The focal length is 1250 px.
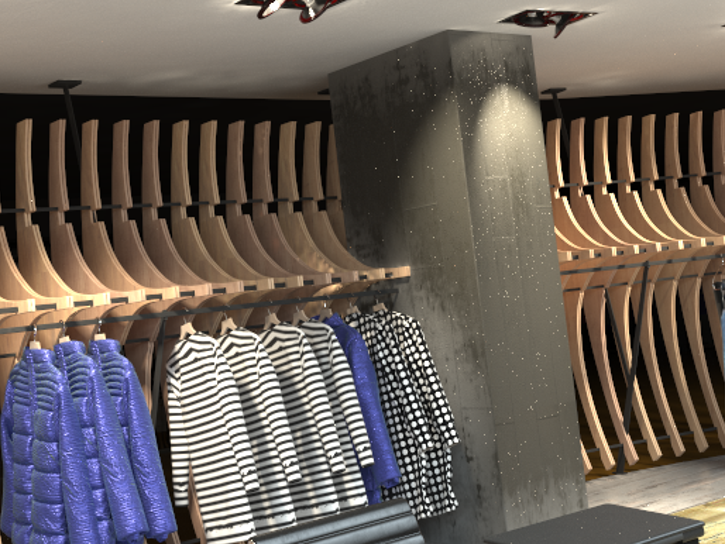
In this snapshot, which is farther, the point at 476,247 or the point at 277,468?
the point at 476,247

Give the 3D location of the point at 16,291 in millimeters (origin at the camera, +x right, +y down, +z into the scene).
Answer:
(-1704, 92, 6255)

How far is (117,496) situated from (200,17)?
221 cm

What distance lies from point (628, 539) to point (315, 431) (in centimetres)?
404

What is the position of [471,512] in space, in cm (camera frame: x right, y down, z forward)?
(59, 130, 677)

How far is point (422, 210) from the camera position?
692 centimetres

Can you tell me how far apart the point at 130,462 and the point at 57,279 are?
111cm

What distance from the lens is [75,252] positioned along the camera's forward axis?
258 inches

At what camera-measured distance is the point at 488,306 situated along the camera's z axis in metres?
6.63

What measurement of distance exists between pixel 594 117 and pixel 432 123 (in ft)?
17.3

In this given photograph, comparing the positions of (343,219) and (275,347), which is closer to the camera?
(275,347)

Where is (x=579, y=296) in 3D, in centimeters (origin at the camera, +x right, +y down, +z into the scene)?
(150, 17, 860)

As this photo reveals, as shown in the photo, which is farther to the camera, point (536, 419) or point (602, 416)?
point (602, 416)

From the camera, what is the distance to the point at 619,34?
23.9ft

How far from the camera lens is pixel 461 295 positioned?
671cm

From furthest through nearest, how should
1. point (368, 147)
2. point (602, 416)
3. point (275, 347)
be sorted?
point (602, 416) → point (368, 147) → point (275, 347)

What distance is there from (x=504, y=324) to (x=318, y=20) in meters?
1.89

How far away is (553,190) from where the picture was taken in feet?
28.7

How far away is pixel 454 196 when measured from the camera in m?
6.70

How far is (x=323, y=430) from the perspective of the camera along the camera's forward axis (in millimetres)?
6206

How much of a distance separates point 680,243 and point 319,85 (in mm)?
2577

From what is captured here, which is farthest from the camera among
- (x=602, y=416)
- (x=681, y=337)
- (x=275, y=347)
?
(x=681, y=337)

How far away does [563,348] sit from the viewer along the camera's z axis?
22.8 feet
